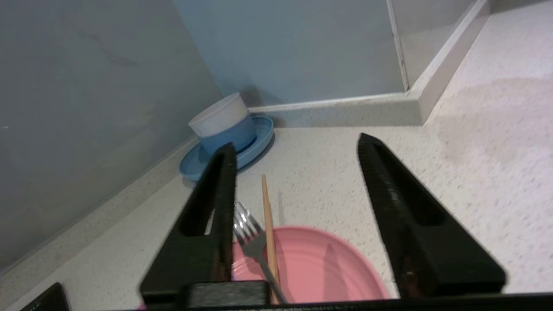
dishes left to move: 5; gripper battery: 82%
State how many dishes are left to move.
5 dishes
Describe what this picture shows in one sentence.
A black two-fingered gripper is over a speckled counter with a fork and a thin wooden stick on a pink plate, and a white and blue cup on a blue dish behind them.
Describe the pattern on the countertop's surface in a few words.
Fine speckles on off-white
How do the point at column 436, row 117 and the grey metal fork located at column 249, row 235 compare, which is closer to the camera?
The grey metal fork located at column 249, row 235
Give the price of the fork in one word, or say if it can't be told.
Unknown
